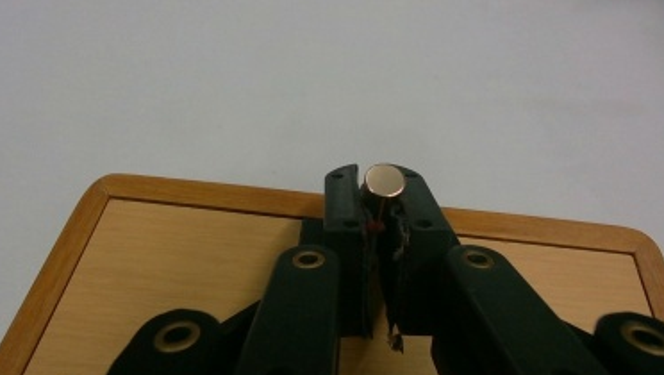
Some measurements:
proximity winner the light-wood board @ x=177, y=240 vs the surface at x=370, y=209 = the surface at x=370, y=209
the surface at x=315, y=41 z distance from camera = 214 millimetres
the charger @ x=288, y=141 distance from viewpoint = not in the image
camera-to-metallic copper-toned coin distance = 92 millimetres
camera depth of the surface at x=493, y=216 = 135 millimetres
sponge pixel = not visible
